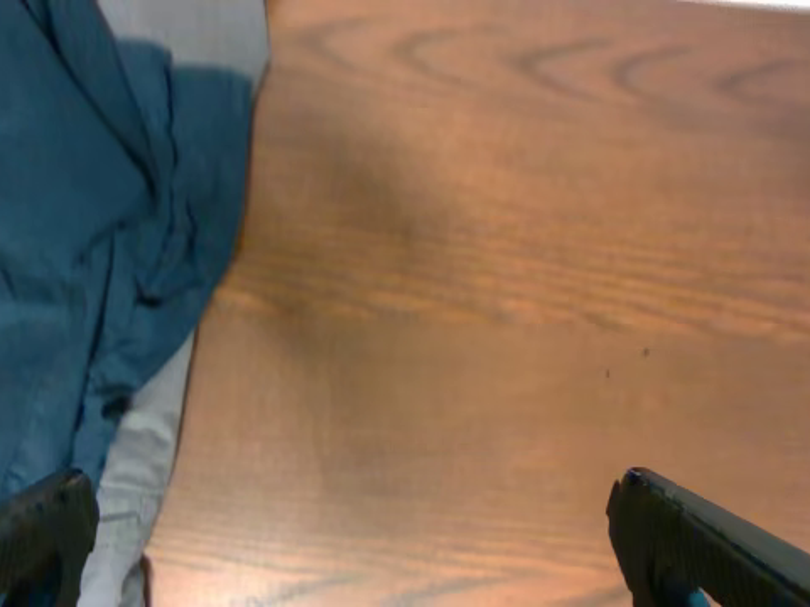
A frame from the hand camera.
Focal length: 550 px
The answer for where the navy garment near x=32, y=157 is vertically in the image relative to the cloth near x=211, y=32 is down.
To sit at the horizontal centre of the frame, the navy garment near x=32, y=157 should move right.
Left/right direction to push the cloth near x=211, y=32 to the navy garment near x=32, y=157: left.
